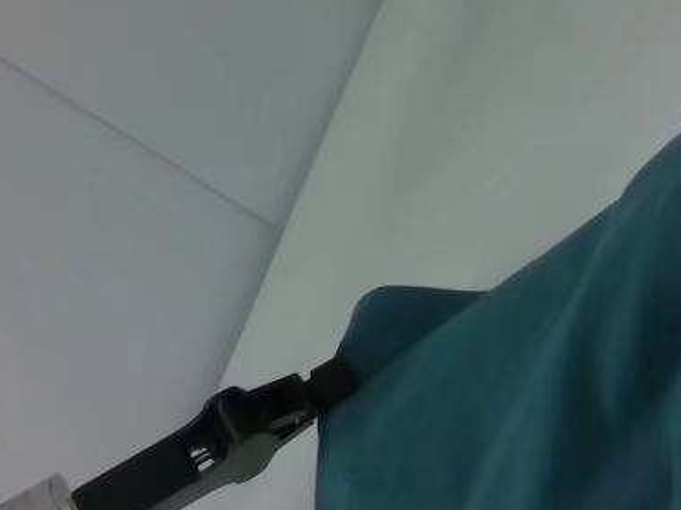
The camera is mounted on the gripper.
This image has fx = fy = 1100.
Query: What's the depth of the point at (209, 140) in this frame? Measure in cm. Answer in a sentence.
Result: The image puts the point at (209, 140) at a depth of 114.1 cm.
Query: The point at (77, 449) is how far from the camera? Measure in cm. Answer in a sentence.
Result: From where the picture was taken, the point at (77, 449) is about 97.0 cm away.
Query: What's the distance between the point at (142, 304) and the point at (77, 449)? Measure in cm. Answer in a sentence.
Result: Going straight from the point at (142, 304) to the point at (77, 449) covers 15.1 cm.
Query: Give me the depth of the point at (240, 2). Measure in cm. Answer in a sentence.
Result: The camera's distance to the point at (240, 2) comes out to 120.2 cm.
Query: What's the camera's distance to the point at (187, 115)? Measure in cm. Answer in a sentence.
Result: The z-distance from the camera to the point at (187, 115) is 113.8 cm.
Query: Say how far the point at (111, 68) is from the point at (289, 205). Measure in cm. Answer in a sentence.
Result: The segment joining the point at (111, 68) and the point at (289, 205) has a length of 23.3 cm.
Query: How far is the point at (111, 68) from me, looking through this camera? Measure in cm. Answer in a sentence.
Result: The camera is separated from the point at (111, 68) by 111.4 cm.
